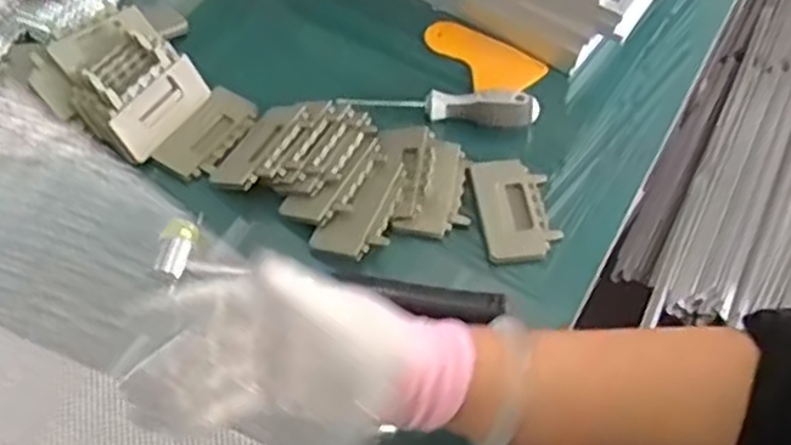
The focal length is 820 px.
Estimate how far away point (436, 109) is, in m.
0.65
